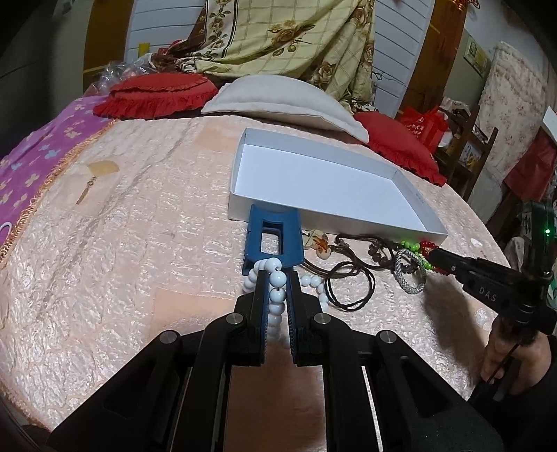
Q: Find the white box and give the pixel.
A: 323,177
Q: From where this photo was taken, how far away is the spot at 435,263?
A: Approximately 0.192 m.
Q: Which object has the greater depth, the spot at 108,281 or the spot at 183,345?
A: The spot at 108,281.
Q: Please tell me the depth of the pink bedspread near 139,243 as seen from the camera.
A: Approximately 0.169 m.
